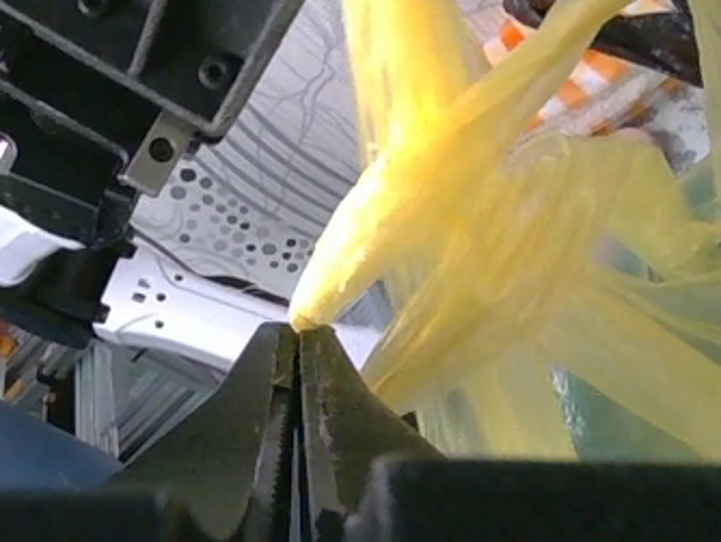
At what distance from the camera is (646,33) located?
67.2cm

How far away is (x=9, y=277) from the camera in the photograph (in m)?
0.53

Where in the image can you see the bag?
[342, 262]

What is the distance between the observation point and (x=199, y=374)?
3.056 ft

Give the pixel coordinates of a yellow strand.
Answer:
[387,3]

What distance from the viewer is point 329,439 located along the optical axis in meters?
0.09

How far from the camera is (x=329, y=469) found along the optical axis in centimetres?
8.2

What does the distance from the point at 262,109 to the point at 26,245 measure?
352mm

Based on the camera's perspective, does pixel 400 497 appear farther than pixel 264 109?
No

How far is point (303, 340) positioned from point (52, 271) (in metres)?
0.44

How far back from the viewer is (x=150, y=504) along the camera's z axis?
3.5cm

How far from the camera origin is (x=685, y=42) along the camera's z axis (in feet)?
2.14

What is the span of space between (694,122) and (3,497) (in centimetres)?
73.4

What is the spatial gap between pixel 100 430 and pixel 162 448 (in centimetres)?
111.7

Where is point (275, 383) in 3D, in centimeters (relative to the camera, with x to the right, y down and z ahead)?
(-1.1, 1.5, 11.0)

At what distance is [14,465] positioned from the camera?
81.8 cm

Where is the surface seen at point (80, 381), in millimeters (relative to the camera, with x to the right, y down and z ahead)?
(-413, 162, 1218)
